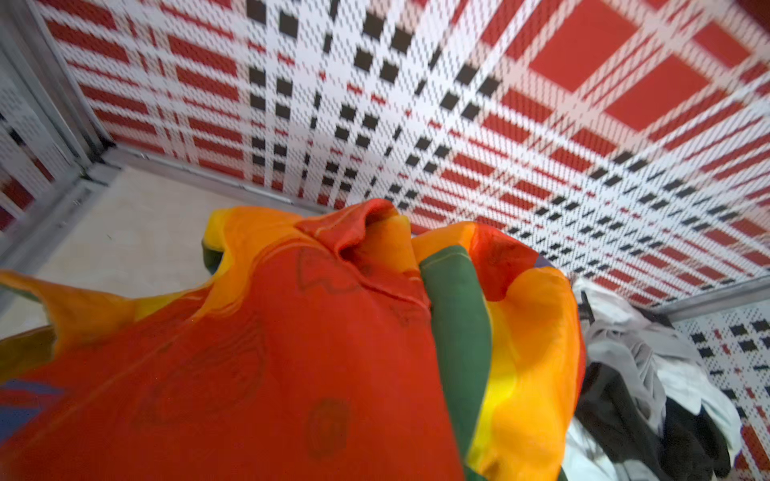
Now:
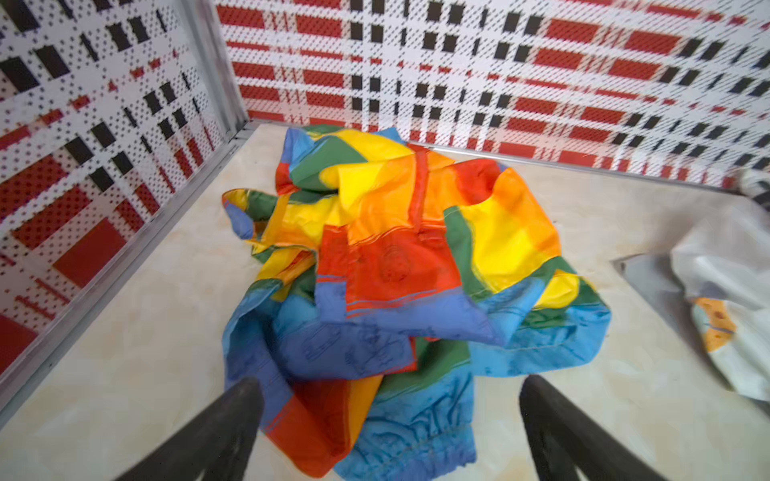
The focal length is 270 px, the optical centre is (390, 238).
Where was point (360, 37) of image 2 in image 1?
[262, 109]
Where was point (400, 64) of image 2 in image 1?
[308, 142]
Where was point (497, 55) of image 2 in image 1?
[407, 163]
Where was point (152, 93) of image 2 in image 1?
out of view
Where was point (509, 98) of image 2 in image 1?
[416, 194]
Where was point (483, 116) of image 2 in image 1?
[391, 200]
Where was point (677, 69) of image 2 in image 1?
[547, 210]
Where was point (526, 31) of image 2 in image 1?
[435, 154]
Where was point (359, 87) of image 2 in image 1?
[261, 148]
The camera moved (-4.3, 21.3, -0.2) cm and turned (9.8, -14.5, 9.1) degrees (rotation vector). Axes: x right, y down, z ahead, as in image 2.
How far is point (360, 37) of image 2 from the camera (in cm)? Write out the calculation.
In image 1: (262, 109)
Lens distortion: small, but non-square pixels can throw off triangulation
Estimated depth ≈ 41.0 cm
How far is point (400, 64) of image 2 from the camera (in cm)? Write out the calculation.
In image 1: (308, 142)
Lens distortion: small, but non-square pixels can throw off triangulation
Estimated depth ≈ 43.3 cm
